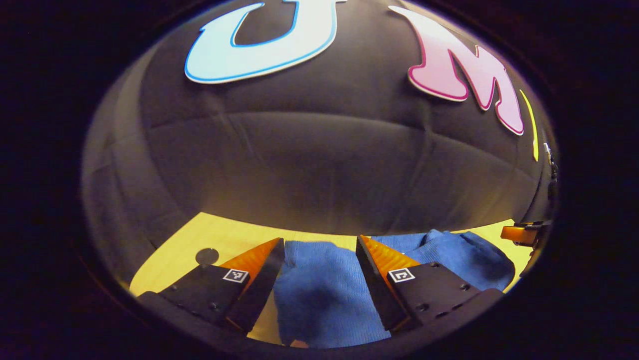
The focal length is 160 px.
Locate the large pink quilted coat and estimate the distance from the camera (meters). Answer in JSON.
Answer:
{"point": null, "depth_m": null}
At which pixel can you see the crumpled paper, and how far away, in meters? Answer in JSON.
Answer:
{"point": null, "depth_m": null}
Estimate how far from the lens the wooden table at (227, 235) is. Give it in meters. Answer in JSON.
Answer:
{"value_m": 0.293}
